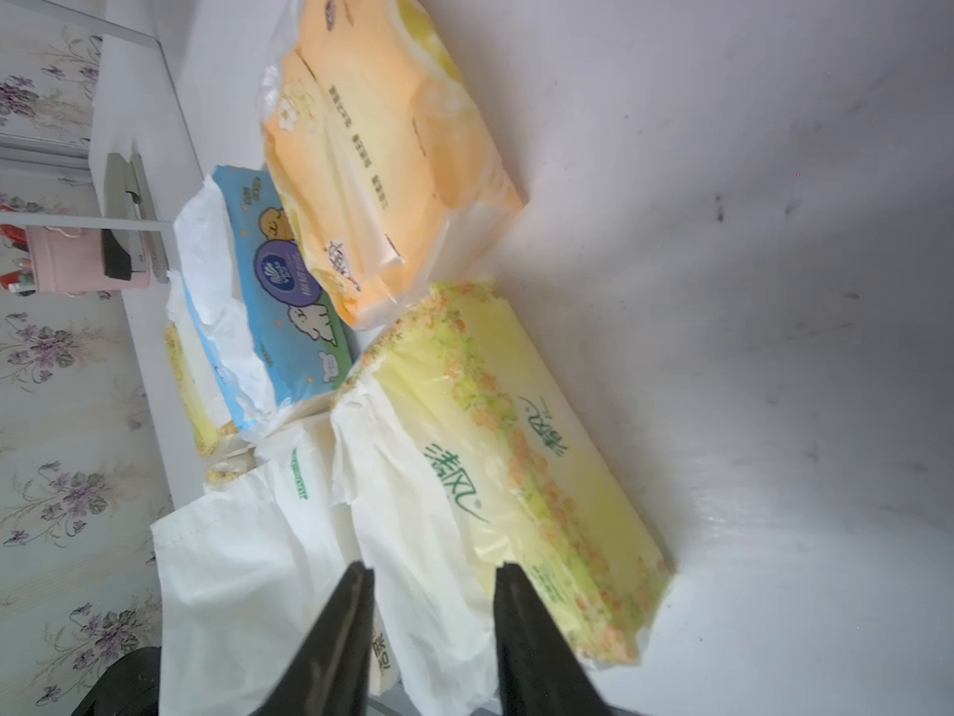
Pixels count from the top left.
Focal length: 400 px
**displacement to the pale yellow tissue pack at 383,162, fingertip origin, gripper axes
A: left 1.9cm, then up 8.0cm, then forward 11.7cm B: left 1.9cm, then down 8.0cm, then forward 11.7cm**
A

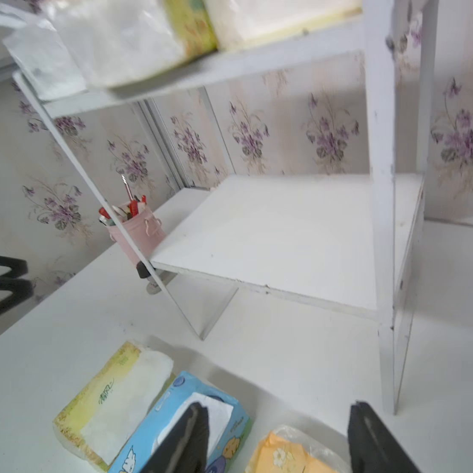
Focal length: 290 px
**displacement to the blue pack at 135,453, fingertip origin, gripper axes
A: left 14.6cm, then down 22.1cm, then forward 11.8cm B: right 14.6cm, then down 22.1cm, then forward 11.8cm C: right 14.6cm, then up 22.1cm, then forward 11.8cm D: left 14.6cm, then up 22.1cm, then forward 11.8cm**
A

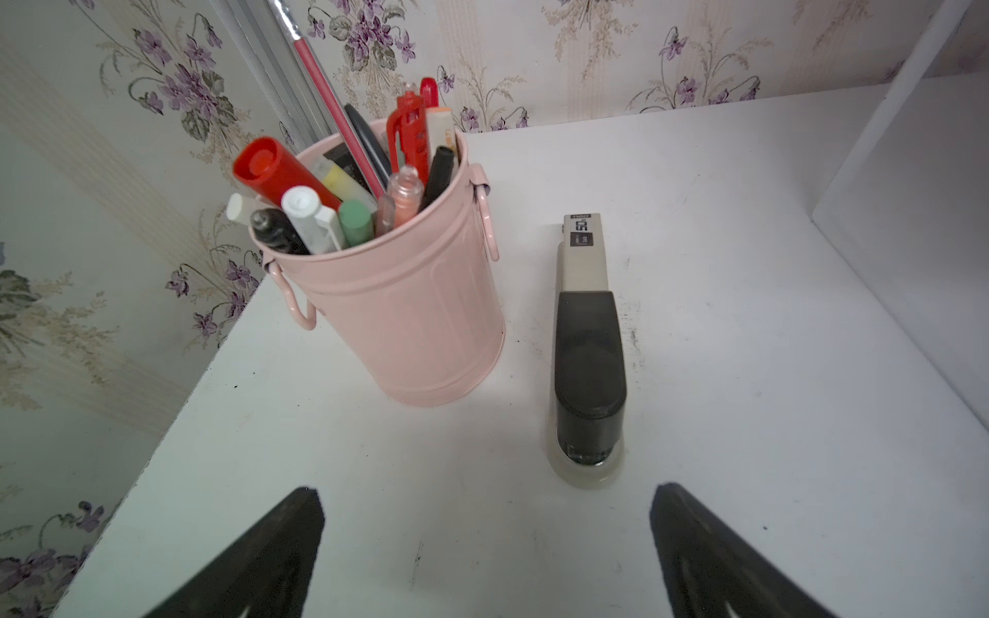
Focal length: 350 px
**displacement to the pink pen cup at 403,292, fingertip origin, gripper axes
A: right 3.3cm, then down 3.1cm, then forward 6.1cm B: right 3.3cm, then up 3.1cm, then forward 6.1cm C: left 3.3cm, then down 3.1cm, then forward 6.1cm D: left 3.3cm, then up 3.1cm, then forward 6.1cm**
D

